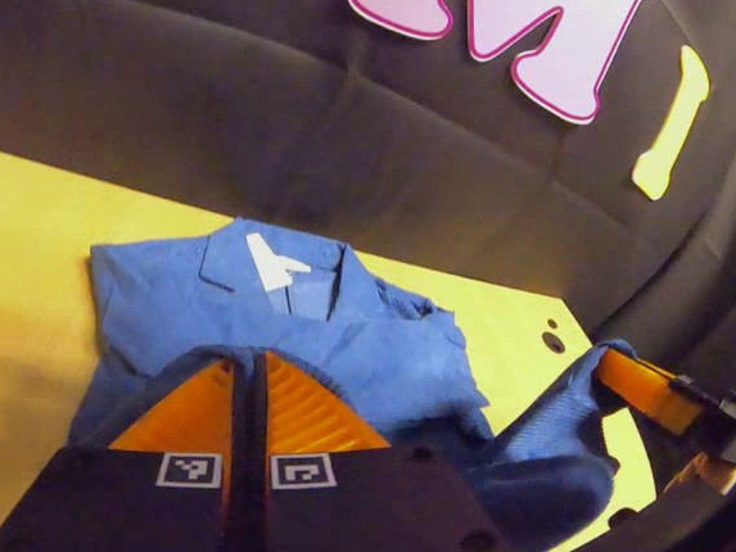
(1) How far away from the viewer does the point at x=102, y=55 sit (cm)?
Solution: 29.1cm.
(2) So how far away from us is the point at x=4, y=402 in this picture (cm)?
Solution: 19.0cm.
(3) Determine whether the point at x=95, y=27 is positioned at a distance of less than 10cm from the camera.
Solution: No.
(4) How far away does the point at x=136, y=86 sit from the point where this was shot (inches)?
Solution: 13.0in.
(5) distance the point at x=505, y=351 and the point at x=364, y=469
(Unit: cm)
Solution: 51.5cm.
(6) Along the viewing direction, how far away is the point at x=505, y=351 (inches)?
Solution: 22.1in.
